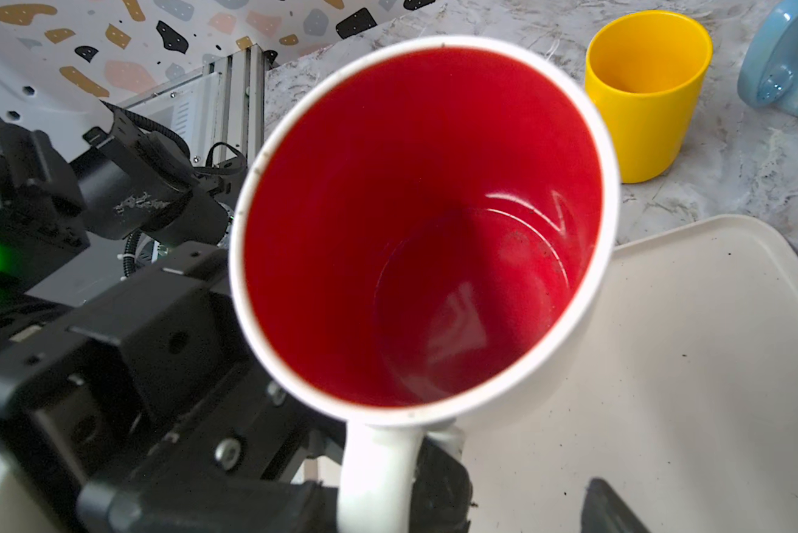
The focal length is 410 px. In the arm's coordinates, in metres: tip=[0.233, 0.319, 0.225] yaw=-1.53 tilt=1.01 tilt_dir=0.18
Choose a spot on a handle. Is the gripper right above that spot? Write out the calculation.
Handle: pixel (764, 81)
Spot straight below the gripper: (459, 503)
Offset right in the image ≈ 0.230 m
Offset up in the image ≈ 0.284 m
Image right, in the arm's axes = (cos(yaw), sin(yaw)) = (cos(-1.53), sin(-1.53)) = (0.041, -0.999)
Image up, in the arm's axes = (-sin(yaw), cos(yaw)) = (0.999, 0.041)
Move = offset right × image right + offset up × image up = 0.230 × (0.041, -0.999) + 0.284 × (0.999, 0.041) = (0.293, -0.218) m
Target = tip + move = (0.233, 0.319) + (0.293, -0.218) = (0.526, 0.101) m
Length of the move = √(0.293² + (-0.218)²) = 0.365 m
Lined up (within 0.02 m)? 0.365 ≥ 0.02, so no
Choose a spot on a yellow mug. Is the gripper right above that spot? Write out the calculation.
Yellow mug: pixel (651, 53)
Spot straight below the gripper: (459, 503)
Offset right in the image ≈ 0.136 m
Offset up in the image ≈ 0.288 m
Image right, in the arm's axes = (cos(yaw), sin(yaw)) = (cos(-1.53), sin(-1.53)) = (0.041, -0.999)
Image up, in the arm's axes = (-sin(yaw), cos(yaw)) = (0.999, 0.041)
Move = offset right × image right + offset up × image up = 0.136 × (0.041, -0.999) + 0.288 × (0.999, 0.041) = (0.293, -0.124) m
Target = tip + move = (0.233, 0.319) + (0.293, -0.124) = (0.526, 0.195) m
Length of the move = √(0.293² + (-0.124)²) = 0.318 m
Lined up (within 0.02 m)? 0.318 ≥ 0.02, so no
